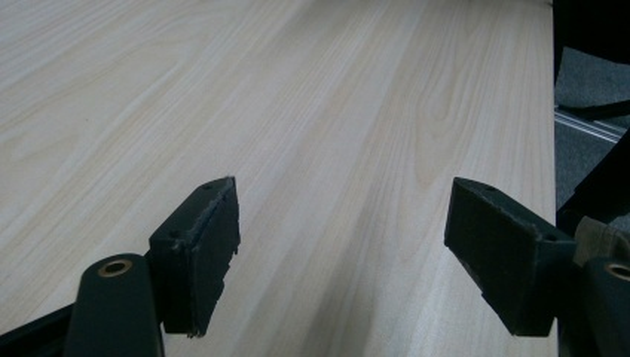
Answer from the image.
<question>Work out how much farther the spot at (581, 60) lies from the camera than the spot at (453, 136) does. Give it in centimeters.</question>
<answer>123.4 centimetres</answer>
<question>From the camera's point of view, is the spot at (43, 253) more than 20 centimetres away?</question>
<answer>No</answer>
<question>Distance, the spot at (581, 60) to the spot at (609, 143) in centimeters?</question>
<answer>48.3 centimetres</answer>
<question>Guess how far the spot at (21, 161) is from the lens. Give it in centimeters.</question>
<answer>15.0 centimetres</answer>
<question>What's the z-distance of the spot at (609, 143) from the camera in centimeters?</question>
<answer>117.2 centimetres</answer>
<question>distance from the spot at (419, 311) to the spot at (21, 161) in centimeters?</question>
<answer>19.3 centimetres</answer>
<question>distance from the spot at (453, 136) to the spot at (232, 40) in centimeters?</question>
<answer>15.5 centimetres</answer>
